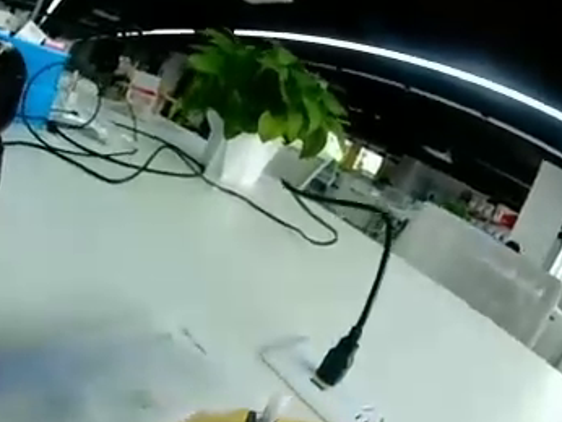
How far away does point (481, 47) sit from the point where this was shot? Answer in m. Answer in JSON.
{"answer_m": 2.766}
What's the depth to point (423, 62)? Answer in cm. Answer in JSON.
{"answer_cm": 357.1}
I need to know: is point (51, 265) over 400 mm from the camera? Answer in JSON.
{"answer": false}
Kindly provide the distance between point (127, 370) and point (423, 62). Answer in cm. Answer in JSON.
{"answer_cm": 427.6}
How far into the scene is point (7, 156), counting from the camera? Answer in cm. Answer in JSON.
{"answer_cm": 33.1}
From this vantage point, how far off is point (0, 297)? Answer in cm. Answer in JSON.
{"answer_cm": 14.5}
